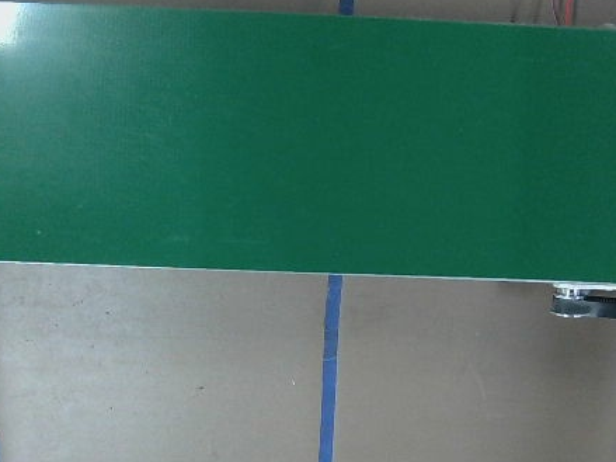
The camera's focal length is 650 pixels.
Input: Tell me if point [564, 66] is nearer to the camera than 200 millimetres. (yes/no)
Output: No
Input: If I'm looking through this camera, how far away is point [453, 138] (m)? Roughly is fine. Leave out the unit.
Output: 0.39
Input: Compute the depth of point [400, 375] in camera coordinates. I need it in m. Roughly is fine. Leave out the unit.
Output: 0.47
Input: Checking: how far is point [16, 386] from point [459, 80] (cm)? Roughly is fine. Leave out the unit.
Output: 37
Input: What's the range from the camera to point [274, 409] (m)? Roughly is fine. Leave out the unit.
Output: 0.48
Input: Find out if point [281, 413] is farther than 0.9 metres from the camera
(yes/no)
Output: No
